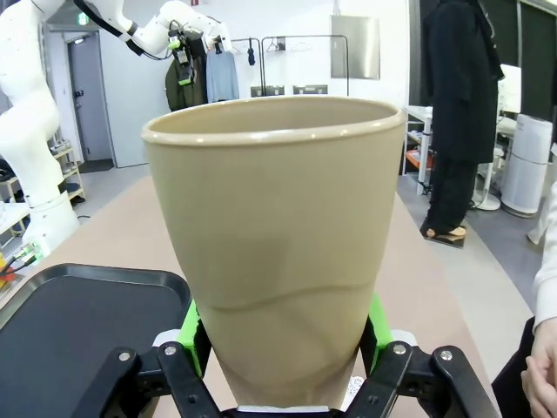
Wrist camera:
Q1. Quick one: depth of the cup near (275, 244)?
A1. Around 0.07 m.

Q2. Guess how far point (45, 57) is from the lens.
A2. Around 2.42 m.

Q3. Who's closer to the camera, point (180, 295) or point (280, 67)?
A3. Point (180, 295).

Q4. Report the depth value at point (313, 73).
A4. Around 3.57 m.

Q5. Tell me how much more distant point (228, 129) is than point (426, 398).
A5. Around 0.03 m.

